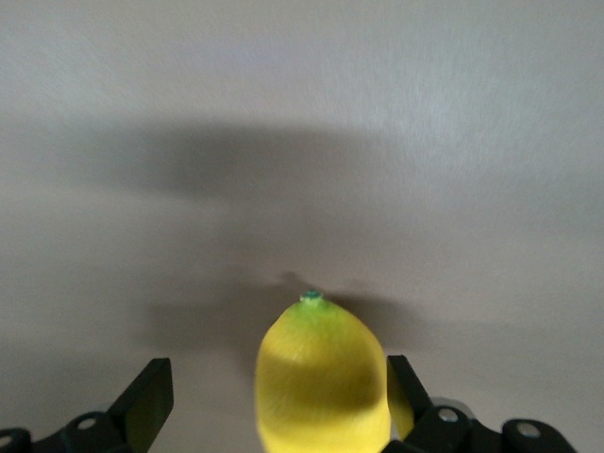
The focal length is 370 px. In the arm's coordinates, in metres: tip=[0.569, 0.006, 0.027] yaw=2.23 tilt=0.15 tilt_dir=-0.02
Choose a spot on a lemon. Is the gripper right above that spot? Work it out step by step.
Lemon: at (322, 400)
Spot straight below the gripper: (280, 360)
Error right in the image ~ 0.019 m
Error up in the image ~ -0.001 m
Image right, in the arm's axes = (cos(yaw), sin(yaw)) = (cos(2.23), sin(2.23)) = (-0.612, 0.790)
Image up, in the arm's axes = (-sin(yaw), cos(yaw)) = (-0.790, -0.612)
Move = error right * image right + error up * image up = 0.019 * (-0.612, 0.790) + (-0.001) * (-0.790, -0.612) = (-0.011, 0.016) m
New position = tip + move = (0.569, 0.006) + (-0.011, 0.016) = (0.558, 0.022) m
Distance to move = sqrt((-0.011)**2 + 0.016**2) = 0.019 m
Lined up (within 0.02 m)? 0.019 < 0.02, so yes
